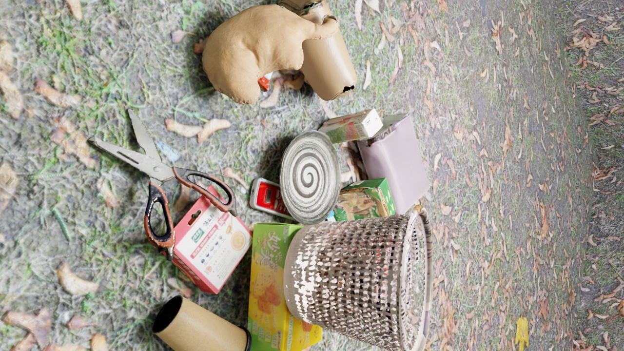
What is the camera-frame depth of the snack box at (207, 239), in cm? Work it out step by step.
Opposite edges: (239, 217), (193, 283)
True span across the line of sight ≈ 12.3 cm
Span in pixels = sqrt((239 - 193)^2 + (283 - 217)^2) = 80 px
Focal length ≈ 450 px
Depth = focal length * true span / span in pixels = 450 * 12.3 / 80 = 69.2 cm
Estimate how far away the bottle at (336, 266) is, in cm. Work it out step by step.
Opposite edges: (337, 221), (326, 322)
True span across the line of sight ≈ 20.3 cm
Span in pixels = sqrt((337 - 326)^2 + (322 - 221)^2) = 102 px
Depth = focal length * true span / span in pixels = 450 * 20.3 / 102 = 89.6 cm
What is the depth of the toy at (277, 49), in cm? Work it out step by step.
Opposite edges: (226, 96), (332, 18)
True span across the line of sight ≈ 20.9 cm
Span in pixels = sqrt((332 - 226)^2 + (96 - 18)^2) = 132 px
Depth = focal length * true span / span in pixels = 450 * 20.9 / 132 = 71.2 cm
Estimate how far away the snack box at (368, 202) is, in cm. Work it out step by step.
Opposite edges: (333, 210), (394, 203)
True span across the line of sight ≈ 12.9 cm
Span in pixels = sqrt((394 - 333)^2 + (210 - 203)^2) = 61 px
Depth = focal length * true span / span in pixels = 450 * 12.9 / 61 = 95.2 cm
